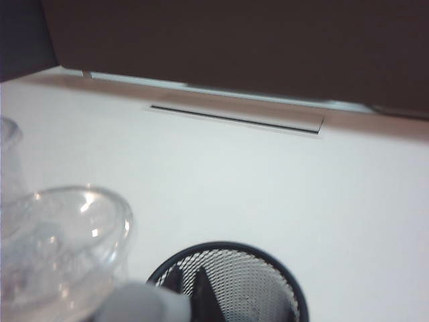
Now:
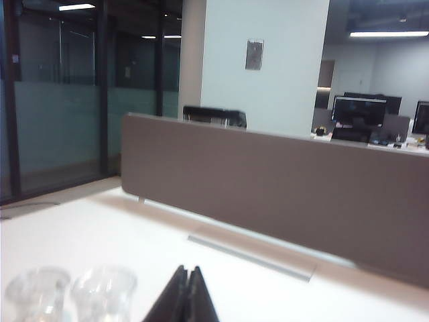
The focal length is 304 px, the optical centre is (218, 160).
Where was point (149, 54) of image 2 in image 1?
out of view
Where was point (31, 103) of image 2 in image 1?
out of view
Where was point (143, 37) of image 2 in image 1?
out of view
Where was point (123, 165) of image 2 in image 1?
[51, 28]
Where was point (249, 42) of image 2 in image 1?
out of view
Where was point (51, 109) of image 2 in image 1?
out of view
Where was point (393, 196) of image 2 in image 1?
out of view
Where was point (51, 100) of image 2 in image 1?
out of view
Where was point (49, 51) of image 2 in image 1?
out of view
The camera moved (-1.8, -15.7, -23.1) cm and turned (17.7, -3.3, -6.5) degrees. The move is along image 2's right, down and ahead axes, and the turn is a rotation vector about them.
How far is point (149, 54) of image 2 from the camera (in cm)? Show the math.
Same point in image 1: out of view, so can't triangulate
Depth ≈ 358.7 cm
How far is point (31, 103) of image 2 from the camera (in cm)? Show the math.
Same point in image 1: out of view, so can't triangulate
Depth ≈ 270.7 cm
